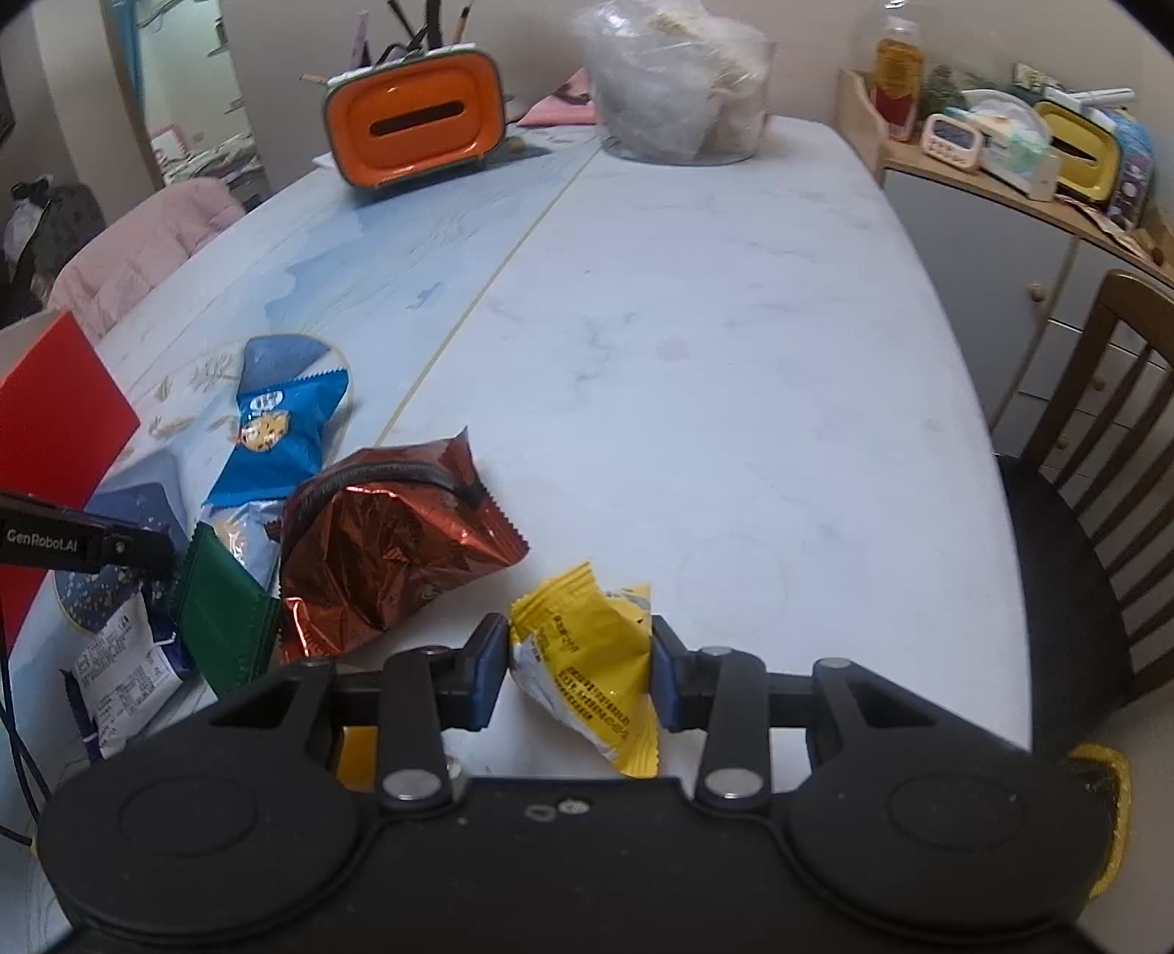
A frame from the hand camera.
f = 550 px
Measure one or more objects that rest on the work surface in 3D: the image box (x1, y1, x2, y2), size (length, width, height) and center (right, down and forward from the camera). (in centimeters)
1. brown foil snack packet: [281, 431, 528, 662]; [8.5, 6.0, 5.8]; [-6.8, 2.7, 17.7] cm

